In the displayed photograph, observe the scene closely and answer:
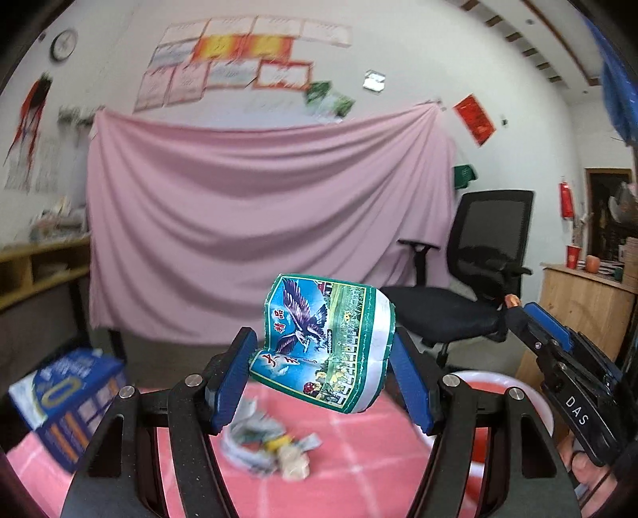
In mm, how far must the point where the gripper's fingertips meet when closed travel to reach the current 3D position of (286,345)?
26

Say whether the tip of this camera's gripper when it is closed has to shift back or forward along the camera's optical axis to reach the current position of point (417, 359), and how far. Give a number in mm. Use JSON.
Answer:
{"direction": "back", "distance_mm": 45}

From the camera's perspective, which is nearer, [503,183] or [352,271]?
[352,271]

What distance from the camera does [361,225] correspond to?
1114 millimetres

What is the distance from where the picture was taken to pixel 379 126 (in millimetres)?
1054

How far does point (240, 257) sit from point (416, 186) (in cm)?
91.2

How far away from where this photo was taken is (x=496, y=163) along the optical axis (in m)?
1.294

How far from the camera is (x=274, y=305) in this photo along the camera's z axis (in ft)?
0.371

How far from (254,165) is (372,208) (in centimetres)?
57.2

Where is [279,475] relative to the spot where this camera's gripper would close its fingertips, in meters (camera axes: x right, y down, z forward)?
(-0.045, 0.195, 0.067)

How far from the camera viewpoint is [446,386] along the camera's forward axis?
0.068 m

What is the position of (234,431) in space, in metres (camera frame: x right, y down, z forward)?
(-0.100, 0.190, 0.228)

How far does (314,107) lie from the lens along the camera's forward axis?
1010mm

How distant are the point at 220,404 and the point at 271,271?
3.259 ft

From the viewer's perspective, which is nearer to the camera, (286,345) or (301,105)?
(286,345)

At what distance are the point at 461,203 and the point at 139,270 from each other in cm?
154.5

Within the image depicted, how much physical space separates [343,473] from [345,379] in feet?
0.685

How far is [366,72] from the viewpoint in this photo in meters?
1.014

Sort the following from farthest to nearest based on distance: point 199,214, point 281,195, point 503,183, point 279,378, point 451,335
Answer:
point 503,183 > point 281,195 > point 199,214 > point 451,335 > point 279,378

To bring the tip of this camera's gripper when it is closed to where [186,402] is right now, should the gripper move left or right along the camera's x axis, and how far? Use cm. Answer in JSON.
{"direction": "left", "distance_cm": 4.1}

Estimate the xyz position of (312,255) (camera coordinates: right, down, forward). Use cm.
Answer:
(-3.1, -6.0, 107.8)

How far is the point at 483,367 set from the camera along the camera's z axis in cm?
115.2

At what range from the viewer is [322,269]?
1.102 meters

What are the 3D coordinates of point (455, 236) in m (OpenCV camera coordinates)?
(0.656, -0.158, 1.045)

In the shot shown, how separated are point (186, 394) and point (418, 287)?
3.600ft

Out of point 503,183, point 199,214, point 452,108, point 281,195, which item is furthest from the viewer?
point 503,183
